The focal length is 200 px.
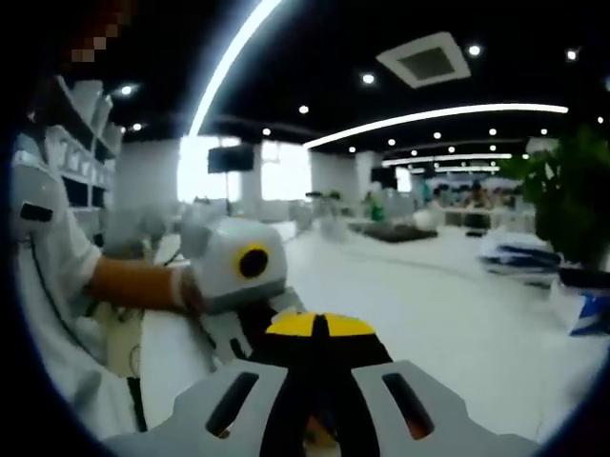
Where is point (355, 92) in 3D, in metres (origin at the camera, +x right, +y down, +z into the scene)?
(0.721, -2.324, 3.063)

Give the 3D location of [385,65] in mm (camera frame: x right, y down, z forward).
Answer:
(881, -1986, 1881)

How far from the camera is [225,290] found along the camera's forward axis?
0.126 m

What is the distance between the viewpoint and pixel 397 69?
1.910 metres

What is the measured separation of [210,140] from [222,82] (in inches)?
66.81

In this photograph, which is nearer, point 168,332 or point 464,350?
point 464,350

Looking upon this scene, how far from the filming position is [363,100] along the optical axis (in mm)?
3325

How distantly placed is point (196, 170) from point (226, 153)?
7.152 feet

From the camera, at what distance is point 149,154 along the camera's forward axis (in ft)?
9.804

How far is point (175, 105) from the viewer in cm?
257.5

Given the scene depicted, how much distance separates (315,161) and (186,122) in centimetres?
356.8

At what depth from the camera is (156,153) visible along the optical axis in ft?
10.167

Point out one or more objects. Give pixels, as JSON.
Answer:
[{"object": "plant", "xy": [572, 189]}]

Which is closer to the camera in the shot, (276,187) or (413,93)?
(413,93)

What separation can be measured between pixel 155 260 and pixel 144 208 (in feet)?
12.983

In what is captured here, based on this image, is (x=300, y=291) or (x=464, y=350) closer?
(x=464, y=350)

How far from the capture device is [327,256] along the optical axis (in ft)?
1.669

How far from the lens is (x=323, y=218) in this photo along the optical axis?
76.1 cm
